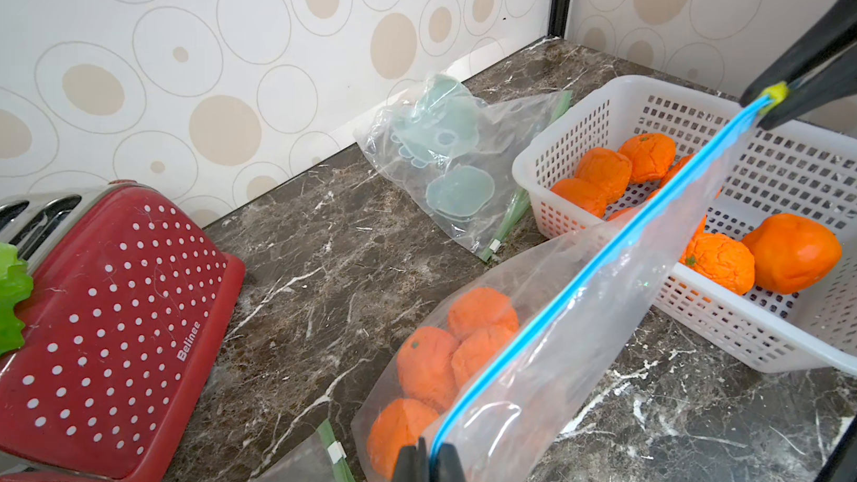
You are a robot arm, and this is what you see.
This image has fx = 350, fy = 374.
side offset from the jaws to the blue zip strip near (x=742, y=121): right: 0.138 m
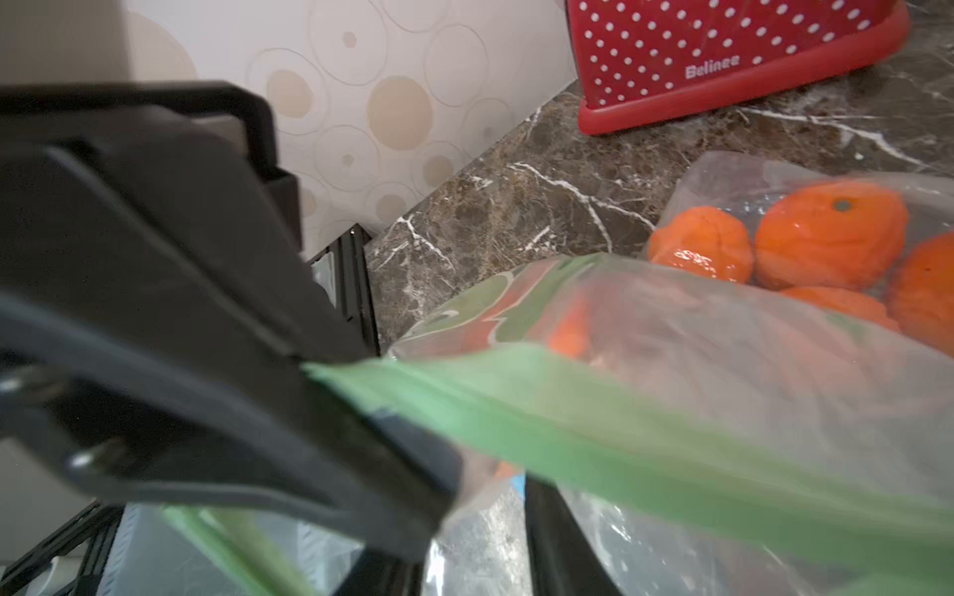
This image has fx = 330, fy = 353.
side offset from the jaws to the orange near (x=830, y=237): right: 0.210 m
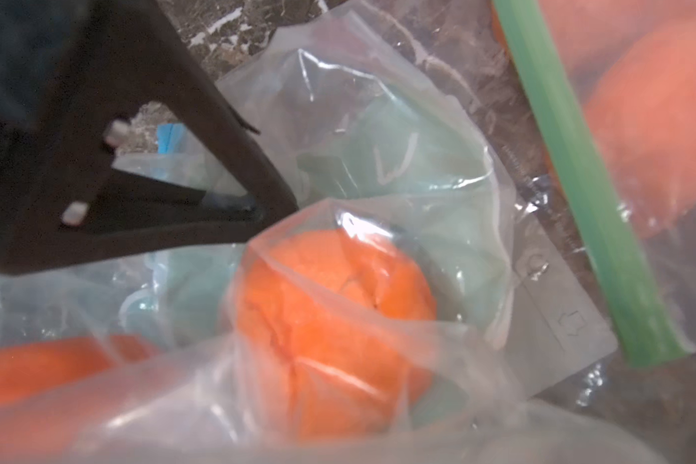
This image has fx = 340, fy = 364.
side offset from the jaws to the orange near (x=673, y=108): right: 0.086 m
